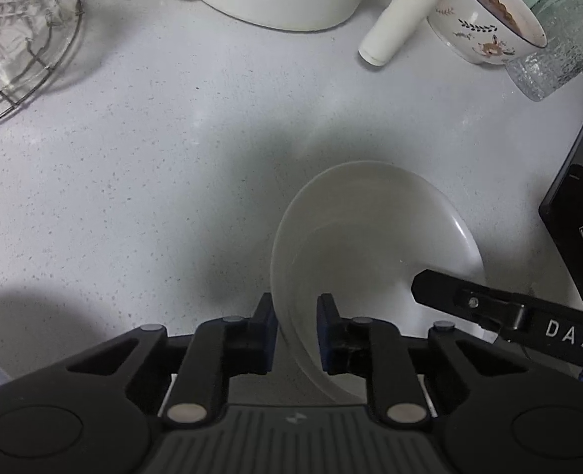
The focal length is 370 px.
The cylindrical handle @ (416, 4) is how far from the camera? 0.190 m
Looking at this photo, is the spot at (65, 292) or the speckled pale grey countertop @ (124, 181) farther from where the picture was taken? The speckled pale grey countertop @ (124, 181)
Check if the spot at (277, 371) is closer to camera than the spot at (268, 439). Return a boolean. False
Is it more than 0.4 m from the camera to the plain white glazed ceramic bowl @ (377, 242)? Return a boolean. False
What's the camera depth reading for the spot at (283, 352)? 0.180 m
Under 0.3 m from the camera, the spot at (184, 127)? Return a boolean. True
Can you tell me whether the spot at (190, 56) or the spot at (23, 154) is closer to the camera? The spot at (23, 154)
